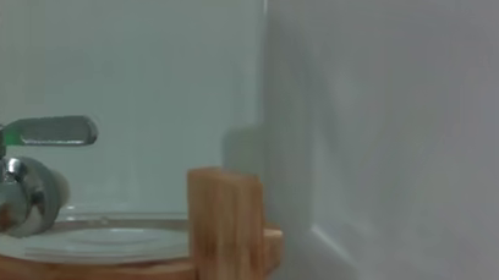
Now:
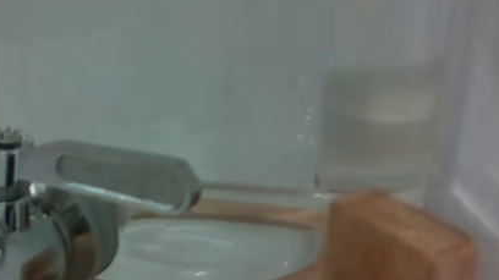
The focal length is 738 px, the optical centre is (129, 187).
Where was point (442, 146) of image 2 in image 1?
[303, 196]
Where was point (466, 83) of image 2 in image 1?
[312, 149]
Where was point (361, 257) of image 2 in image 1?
[203, 198]
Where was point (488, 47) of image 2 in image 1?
[322, 121]
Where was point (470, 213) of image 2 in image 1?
[328, 244]
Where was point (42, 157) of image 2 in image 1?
[11, 132]
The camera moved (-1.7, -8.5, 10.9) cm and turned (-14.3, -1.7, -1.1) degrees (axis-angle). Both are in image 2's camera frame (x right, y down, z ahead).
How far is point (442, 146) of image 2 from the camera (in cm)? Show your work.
Match in image 1: (303, 196)
Lens distortion: small
With the camera's turn undone = (303, 196) rotated by (14.3, 1.7, 1.1) degrees = (333, 12)
Parallax in y = 12 − 146 = -134 px
Pixels from centre = 12 − 187 = -175 px
Depth = (focal length × move down − pixels from centre × move ahead) / parallax = (738 × (-8.5) − (-175) × 10.9) / (-134) = (-6273 − (-1907.5)) / (-134) = -4365.5 / (-134) = 32.6 cm
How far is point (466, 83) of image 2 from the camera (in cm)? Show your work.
Match in image 1: (312, 149)
Lens distortion: small
With the camera's turn undone = (312, 149) rotated by (14.3, 1.7, 1.1) degrees = (347, -39)
Parallax in y = -39 − 83 = -122 px
Pixels from centre = -39 − 187 = -226 px
Depth = (focal length × move down − pixels from centre × move ahead) / parallax = (738 × (-8.5) − (-226) × 10.9) / (-122) = (-6273 − (-2463.4)) / (-122) = -3809.6 / (-122) = 31.2 cm
